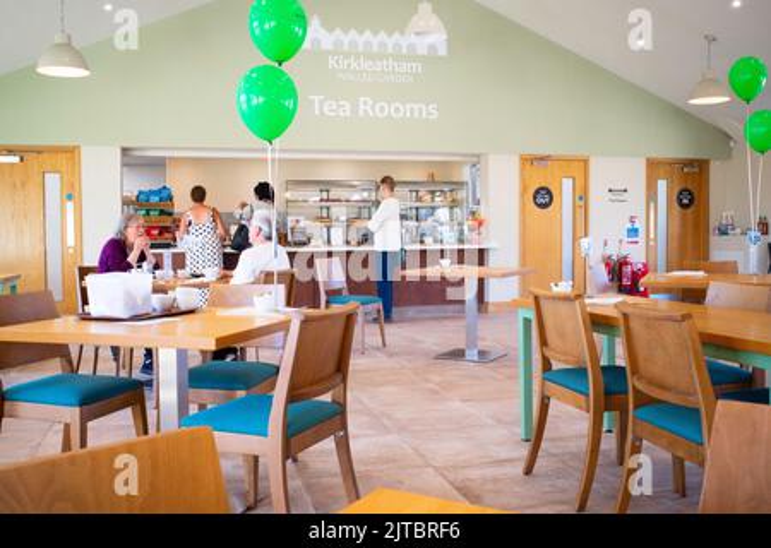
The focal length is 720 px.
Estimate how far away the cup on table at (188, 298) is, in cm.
326.3
